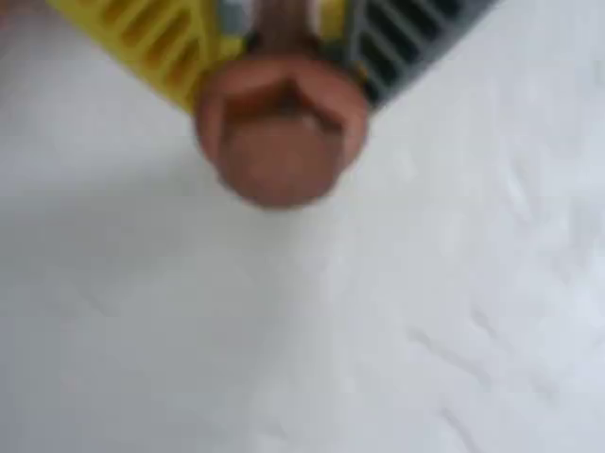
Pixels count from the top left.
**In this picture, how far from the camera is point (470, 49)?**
Roughly 14.6 cm.

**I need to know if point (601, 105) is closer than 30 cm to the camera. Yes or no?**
yes

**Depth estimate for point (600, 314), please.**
It's roughly 16.3 cm from the lens.

